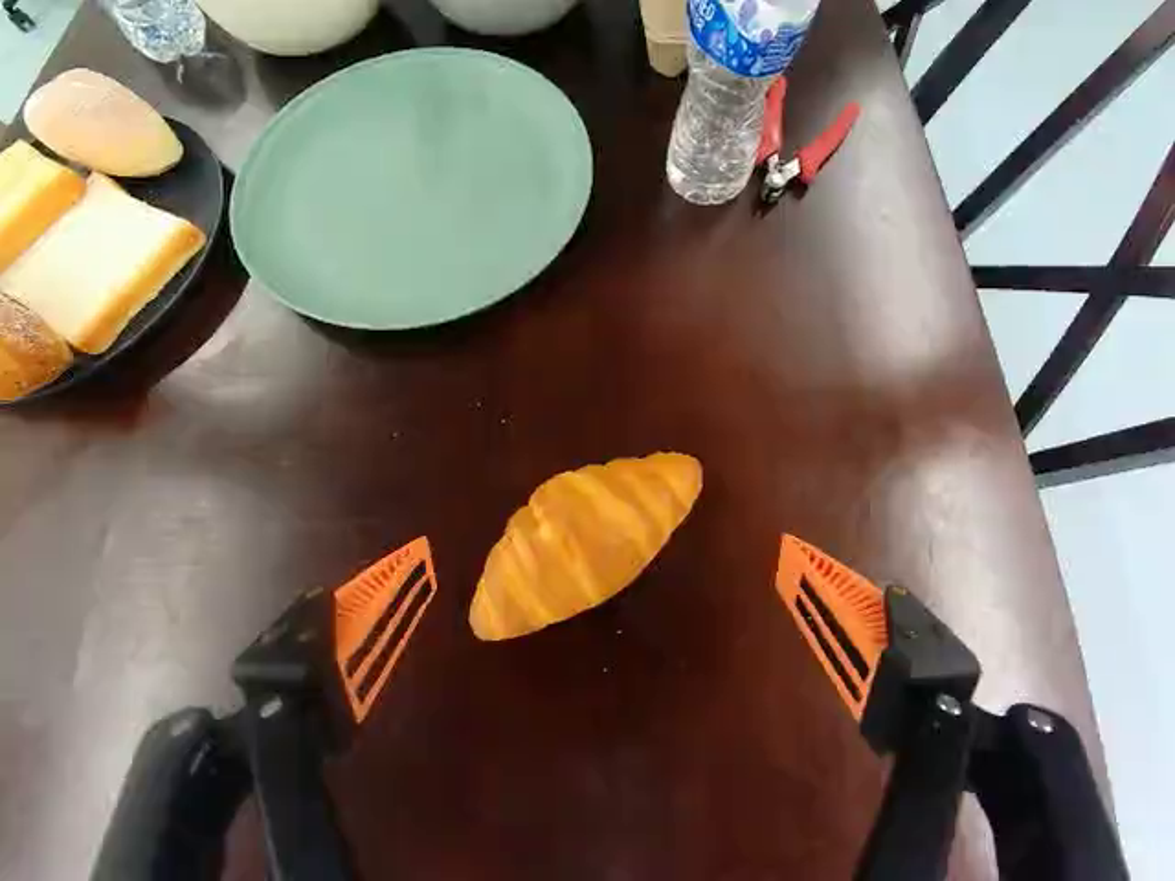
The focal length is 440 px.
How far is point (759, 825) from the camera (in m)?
0.208
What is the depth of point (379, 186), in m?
0.312
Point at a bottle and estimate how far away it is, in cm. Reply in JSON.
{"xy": [744, 41], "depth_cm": 21.3}
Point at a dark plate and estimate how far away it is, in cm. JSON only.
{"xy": [190, 191], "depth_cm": 31.2}
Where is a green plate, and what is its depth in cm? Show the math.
Location: (417, 184)
Edge pixels: (238, 247), (584, 131)
Span in pixels = √((584 − 238)² + (247 − 131)²) = 365 px
True span ≈ 24.9 cm
Depth = focal length × true span / span in pixels = 440 × 24.9 / 365 = 30.0 cm
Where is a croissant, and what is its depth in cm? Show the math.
Location: (597, 522)
Edge pixels: (491, 640), (657, 453)
Span in pixels = √((657 − 491)² + (640 − 453)²) = 250 px
True span ≈ 12.6 cm
Depth = focal length × true span / span in pixels = 440 × 12.6 / 250 = 22.2 cm
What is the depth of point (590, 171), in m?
0.301
